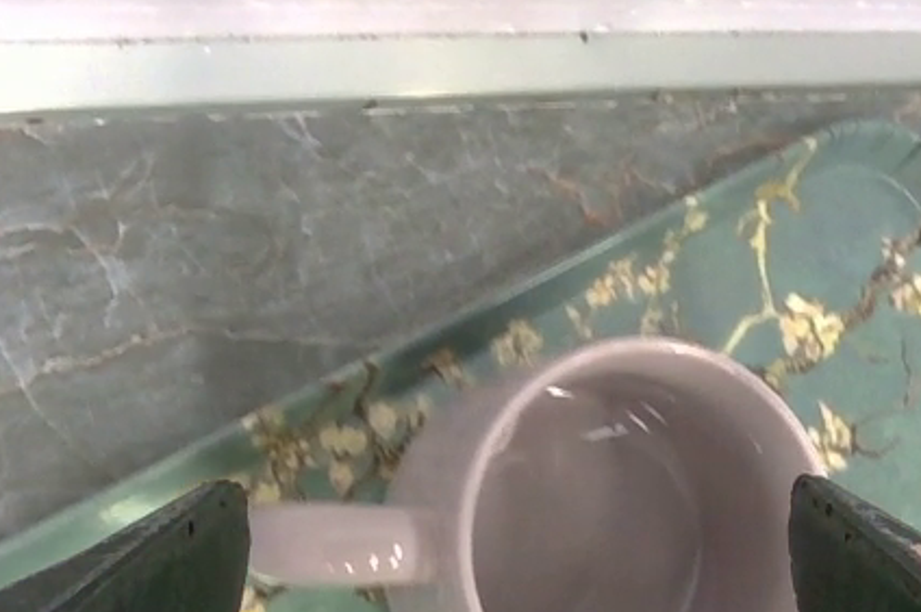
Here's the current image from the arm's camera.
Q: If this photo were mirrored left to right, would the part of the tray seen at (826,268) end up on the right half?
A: no
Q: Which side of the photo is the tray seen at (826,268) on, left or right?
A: right
